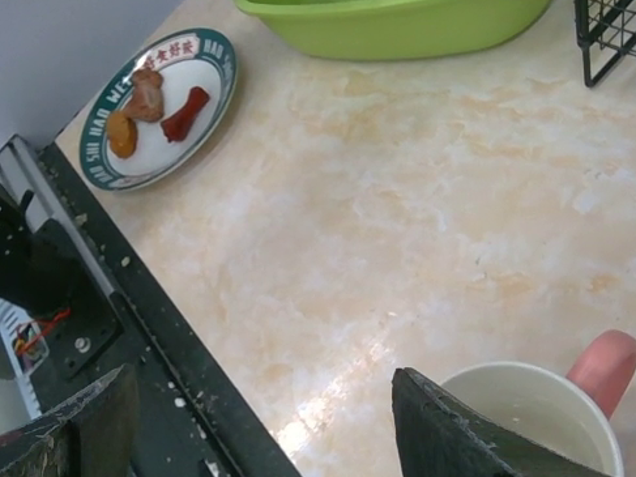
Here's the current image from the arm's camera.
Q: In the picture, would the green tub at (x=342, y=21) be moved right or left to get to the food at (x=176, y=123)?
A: Left.
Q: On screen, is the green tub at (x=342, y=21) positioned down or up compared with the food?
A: Up.
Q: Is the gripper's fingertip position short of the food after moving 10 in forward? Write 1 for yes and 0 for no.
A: 1
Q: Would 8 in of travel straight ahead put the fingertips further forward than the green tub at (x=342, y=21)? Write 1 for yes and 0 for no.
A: 0
